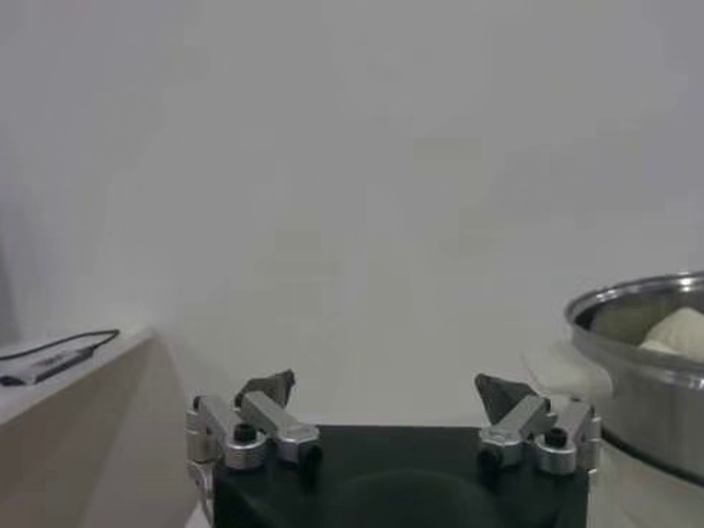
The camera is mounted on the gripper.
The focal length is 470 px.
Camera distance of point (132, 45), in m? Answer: 0.648 meters
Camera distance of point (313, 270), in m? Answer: 0.675 meters
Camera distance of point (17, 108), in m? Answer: 0.670 meters
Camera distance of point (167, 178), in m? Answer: 0.669 meters
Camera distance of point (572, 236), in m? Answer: 0.650 meters
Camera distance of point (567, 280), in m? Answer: 0.658 meters
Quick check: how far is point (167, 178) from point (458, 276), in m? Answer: 0.432 meters
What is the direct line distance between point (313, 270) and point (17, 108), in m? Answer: 0.469 meters
